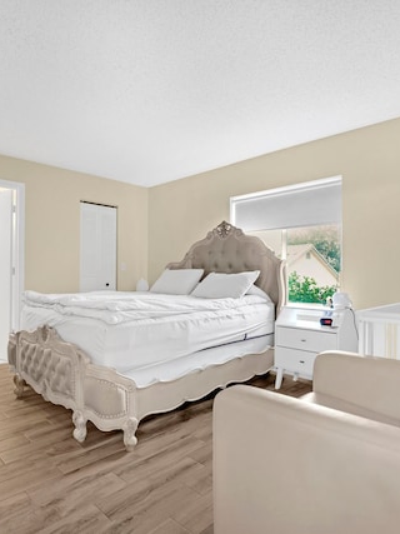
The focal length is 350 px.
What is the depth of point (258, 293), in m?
3.784
